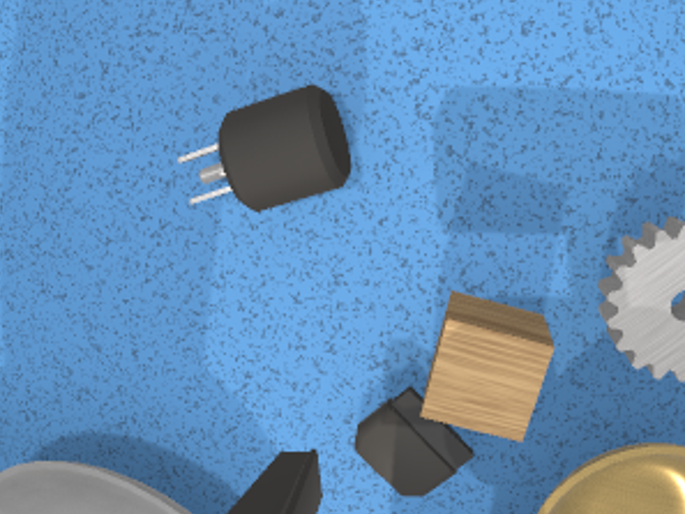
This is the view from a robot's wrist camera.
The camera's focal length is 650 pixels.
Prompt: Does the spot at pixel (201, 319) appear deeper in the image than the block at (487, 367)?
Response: yes

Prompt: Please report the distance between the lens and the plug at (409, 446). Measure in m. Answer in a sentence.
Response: The plug at (409, 446) sits 0.208 m from the camera.

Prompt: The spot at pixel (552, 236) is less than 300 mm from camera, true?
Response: yes

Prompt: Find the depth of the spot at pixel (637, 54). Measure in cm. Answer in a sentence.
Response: In this image, the depth of the spot at pixel (637, 54) is roughly 17.7 cm.

